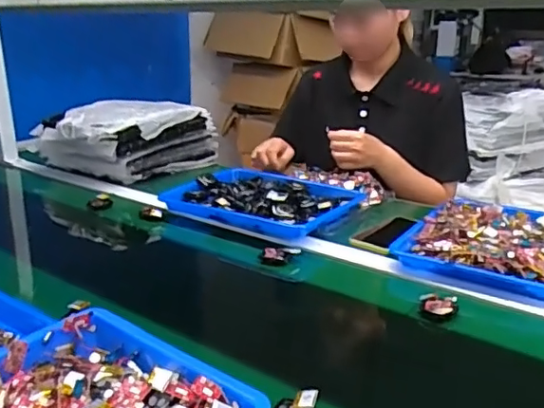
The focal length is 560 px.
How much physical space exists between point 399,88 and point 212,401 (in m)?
0.878

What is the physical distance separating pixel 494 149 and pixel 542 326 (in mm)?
860

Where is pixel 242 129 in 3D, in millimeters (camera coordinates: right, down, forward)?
(-126, -319, 2406)

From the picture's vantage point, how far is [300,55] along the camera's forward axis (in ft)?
6.945

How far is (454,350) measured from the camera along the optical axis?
131.0cm

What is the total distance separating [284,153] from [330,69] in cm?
23.3

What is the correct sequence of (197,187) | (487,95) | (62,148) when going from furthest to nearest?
1. (487,95)
2. (62,148)
3. (197,187)

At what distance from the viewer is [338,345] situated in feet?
4.151

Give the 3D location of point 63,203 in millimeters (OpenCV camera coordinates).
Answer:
(-466, -1, 1248)

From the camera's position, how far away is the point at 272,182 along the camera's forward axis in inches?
39.90

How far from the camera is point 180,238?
3.340 feet

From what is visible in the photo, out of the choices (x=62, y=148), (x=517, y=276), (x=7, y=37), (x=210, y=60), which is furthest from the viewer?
(x=210, y=60)

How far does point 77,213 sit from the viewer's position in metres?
1.251

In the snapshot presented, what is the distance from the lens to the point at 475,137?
1.518 metres

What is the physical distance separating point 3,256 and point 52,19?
2.030 ft

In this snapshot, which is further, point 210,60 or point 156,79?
point 210,60

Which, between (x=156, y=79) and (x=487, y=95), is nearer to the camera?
(x=487, y=95)

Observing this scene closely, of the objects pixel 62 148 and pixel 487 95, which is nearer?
pixel 62 148

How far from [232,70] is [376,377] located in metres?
1.579

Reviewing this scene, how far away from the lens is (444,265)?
774 millimetres

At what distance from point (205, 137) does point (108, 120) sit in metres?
0.235

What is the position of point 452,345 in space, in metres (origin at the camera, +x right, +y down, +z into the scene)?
(0.419, 0.329, 1.312)

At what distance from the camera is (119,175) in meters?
1.158
